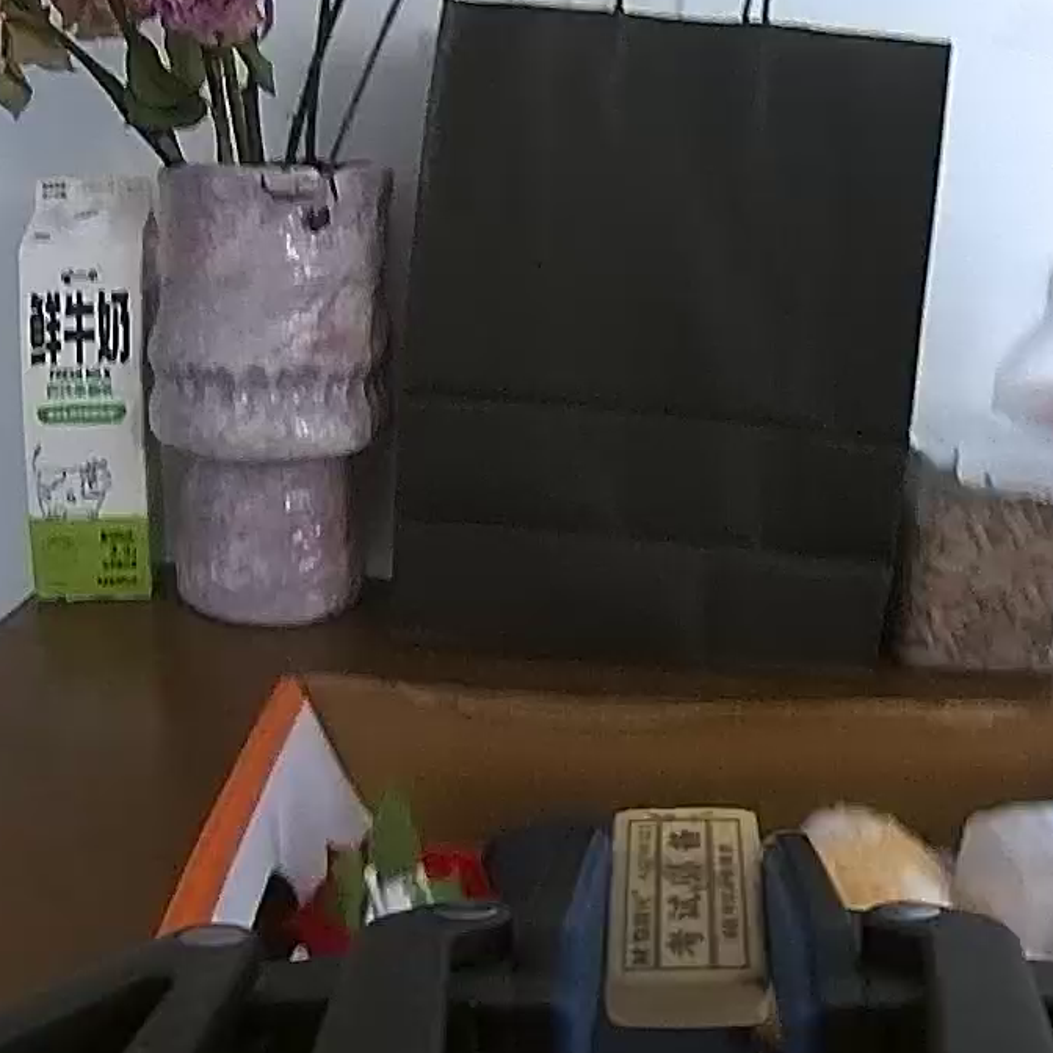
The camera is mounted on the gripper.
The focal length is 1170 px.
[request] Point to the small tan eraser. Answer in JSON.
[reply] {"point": [683, 911]}
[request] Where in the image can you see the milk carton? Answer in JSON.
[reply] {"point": [86, 394]}
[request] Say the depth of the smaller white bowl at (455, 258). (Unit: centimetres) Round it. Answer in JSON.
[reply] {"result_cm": null}
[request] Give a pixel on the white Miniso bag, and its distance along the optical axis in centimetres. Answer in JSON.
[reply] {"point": null, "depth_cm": null}
